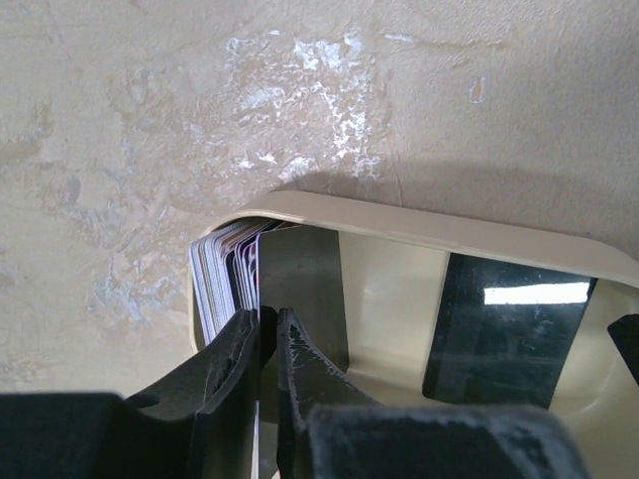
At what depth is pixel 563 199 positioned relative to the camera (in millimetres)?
176

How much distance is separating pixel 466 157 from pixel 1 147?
0.27m

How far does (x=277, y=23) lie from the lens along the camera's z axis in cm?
18.4

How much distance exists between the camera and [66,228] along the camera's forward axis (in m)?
0.26

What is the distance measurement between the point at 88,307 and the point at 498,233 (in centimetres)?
25.1

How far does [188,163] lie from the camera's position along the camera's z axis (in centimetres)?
21.9

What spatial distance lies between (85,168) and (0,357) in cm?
20.3

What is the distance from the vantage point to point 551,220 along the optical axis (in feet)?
0.59

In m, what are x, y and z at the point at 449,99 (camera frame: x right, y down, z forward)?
(0.051, -0.055, 0.175)

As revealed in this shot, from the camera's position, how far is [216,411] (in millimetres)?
61

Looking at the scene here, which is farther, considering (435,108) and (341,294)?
(341,294)

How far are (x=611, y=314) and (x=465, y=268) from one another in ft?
0.20

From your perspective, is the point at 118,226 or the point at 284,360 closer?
the point at 284,360

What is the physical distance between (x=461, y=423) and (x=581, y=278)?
0.17 metres

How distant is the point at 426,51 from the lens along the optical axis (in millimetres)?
172

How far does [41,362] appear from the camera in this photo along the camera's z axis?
313mm

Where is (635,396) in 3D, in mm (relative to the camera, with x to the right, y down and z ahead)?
(129, 64, 184)

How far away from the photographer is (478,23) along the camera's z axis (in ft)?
0.54

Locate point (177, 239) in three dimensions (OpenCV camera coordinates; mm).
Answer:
(-80, 0, 237)

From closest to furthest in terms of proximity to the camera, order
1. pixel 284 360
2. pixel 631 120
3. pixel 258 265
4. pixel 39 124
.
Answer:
pixel 284 360, pixel 258 265, pixel 631 120, pixel 39 124

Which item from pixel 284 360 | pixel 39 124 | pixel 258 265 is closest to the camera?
pixel 284 360

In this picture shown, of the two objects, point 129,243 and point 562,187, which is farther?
point 129,243

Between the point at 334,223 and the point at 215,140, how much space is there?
8.7 centimetres
